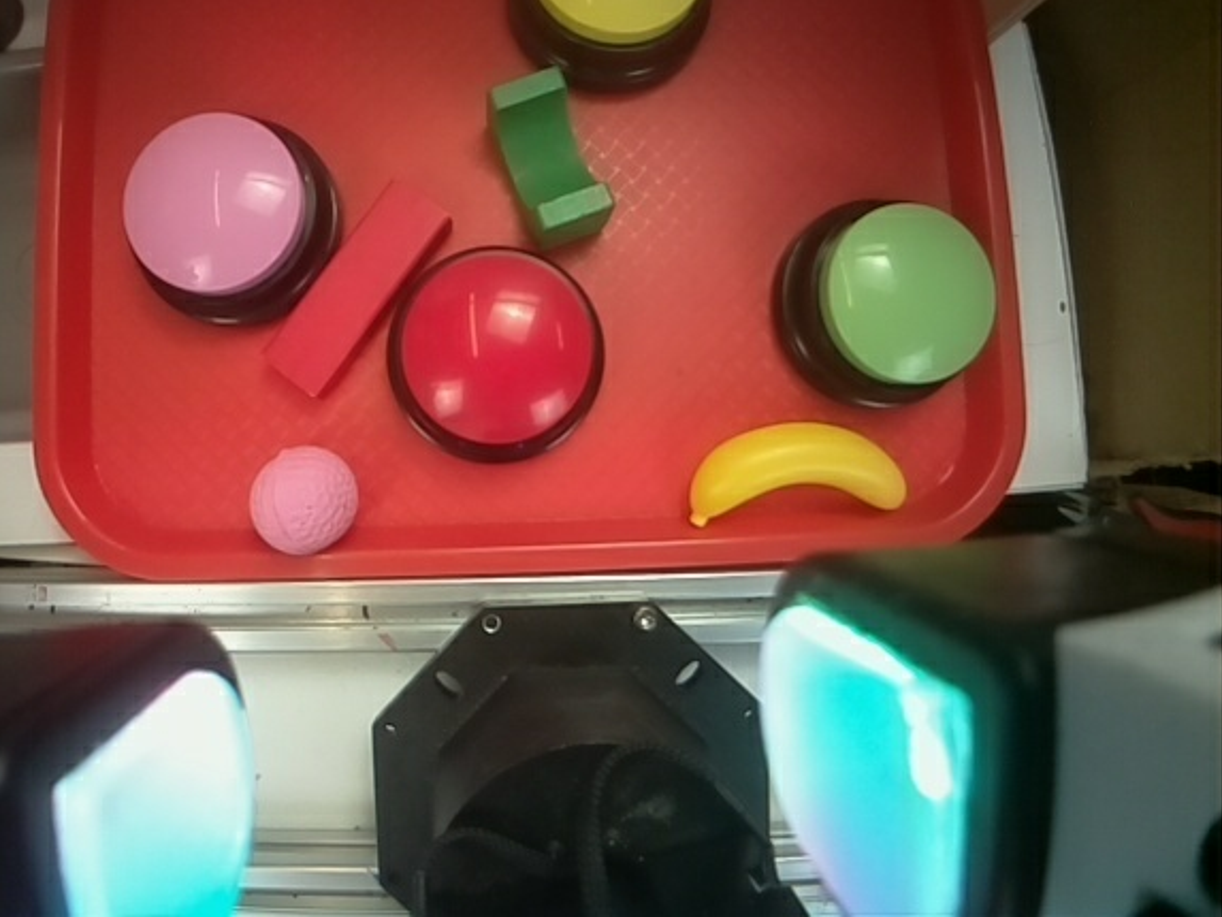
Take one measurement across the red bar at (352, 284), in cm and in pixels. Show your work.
Actual size ≈ 3.1 cm
Endpoints: (329, 266), (384, 310)
Size in pixels = √((384 − 329)² + (310 − 266)²) = 70 px
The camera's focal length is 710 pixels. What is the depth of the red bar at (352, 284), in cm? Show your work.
Distance = focal length × actual size / size in pixels = 710 × 3.1 / 70 = 31.4 cm
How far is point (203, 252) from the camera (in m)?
0.286
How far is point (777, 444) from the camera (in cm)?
28.7
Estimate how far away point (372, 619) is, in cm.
30.9
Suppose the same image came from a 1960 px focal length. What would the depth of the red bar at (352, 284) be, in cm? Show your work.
Distance = focal length × actual size / size in pixels = 1960 × 3.1 / 70 = 86.8 cm
